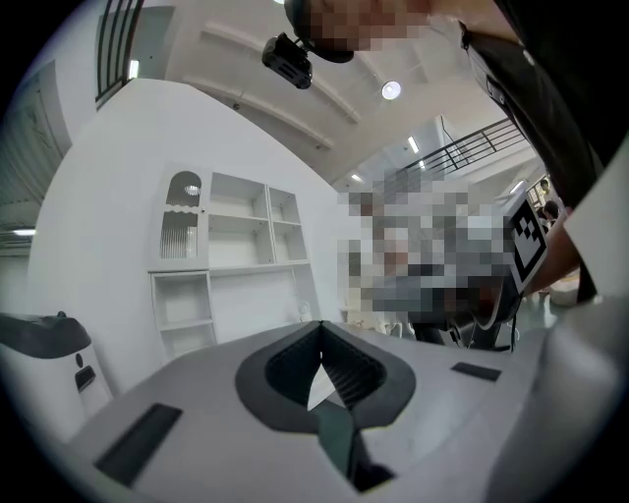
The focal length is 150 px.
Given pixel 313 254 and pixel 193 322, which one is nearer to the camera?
pixel 193 322

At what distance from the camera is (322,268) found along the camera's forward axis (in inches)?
65.04

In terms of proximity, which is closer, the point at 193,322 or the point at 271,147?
the point at 193,322

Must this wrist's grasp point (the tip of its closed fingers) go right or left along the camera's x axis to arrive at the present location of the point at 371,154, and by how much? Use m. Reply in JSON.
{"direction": "right", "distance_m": 2.194}

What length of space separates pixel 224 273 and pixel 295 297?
64.8 centimetres

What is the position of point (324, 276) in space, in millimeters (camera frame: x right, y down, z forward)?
(86, 294, 1632)

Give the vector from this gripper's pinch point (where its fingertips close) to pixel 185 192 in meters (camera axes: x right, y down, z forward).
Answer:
(-0.746, -0.380, 0.531)

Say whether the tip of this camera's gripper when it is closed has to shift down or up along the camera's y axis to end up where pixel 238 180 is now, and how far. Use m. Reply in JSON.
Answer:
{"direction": "up", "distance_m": 0.558}

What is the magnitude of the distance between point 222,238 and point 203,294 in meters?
0.409

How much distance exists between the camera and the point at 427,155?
15.123ft

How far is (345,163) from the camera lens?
5.553 metres

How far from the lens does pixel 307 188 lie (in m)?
1.920

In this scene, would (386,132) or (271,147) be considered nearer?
(271,147)

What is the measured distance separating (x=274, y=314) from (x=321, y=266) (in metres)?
0.749

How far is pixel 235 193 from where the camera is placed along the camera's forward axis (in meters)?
1.060

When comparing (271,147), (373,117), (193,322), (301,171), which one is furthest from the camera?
(373,117)

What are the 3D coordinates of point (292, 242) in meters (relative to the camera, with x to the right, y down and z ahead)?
(-0.215, -0.070, 1.283)

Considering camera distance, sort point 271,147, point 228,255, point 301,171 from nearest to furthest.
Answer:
1. point 228,255
2. point 271,147
3. point 301,171

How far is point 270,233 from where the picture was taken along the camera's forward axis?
0.990 metres

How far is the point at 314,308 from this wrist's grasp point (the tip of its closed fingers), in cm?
110.4

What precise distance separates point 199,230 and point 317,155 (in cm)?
621.0

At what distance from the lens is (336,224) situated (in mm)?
2143

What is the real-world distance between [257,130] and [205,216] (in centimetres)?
168.8

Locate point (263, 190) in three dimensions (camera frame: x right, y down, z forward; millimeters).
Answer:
(-417, -472, 1083)

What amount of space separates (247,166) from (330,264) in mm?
1425

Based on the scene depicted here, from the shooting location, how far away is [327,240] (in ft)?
6.163

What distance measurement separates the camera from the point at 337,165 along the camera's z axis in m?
5.681
